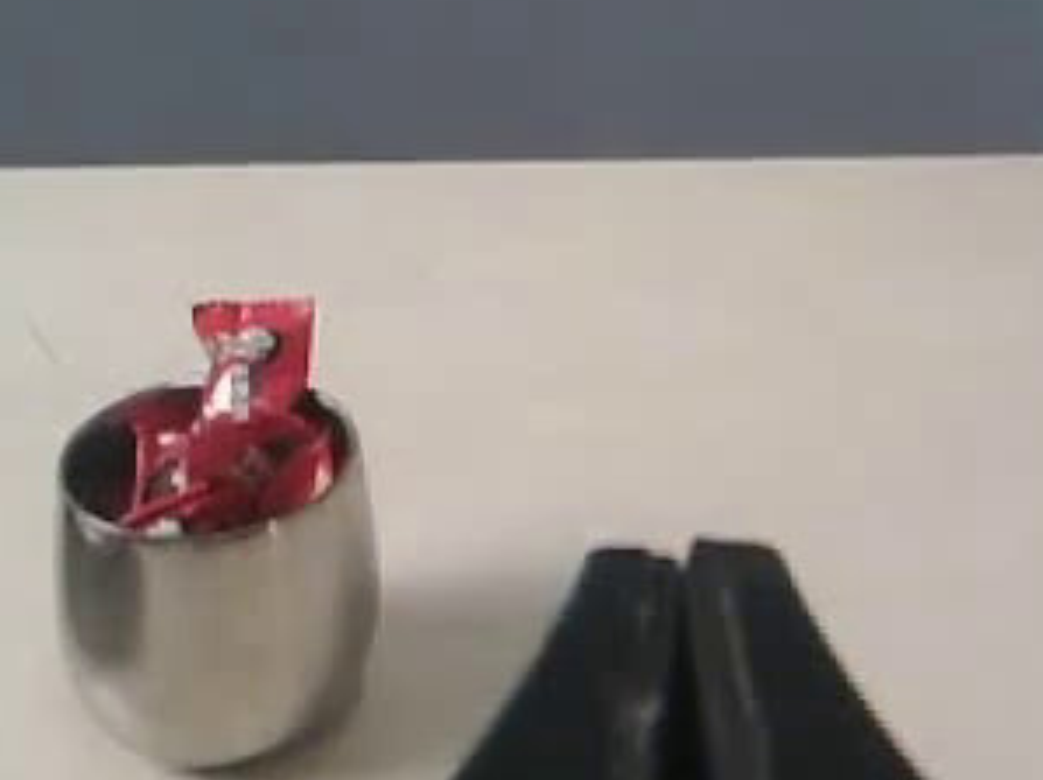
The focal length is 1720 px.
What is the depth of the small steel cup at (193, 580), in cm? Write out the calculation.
Actual size ≈ 7.0 cm
Edge pixels: (61, 580), (376, 580)
Size in pixels = 376 - 61 = 315 px
Depth = focal length × actual size / size in pixels = 1720 × 7.0 / 315 = 38.2 cm
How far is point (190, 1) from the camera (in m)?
0.986
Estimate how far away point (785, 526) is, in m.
0.509
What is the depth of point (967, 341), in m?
0.610
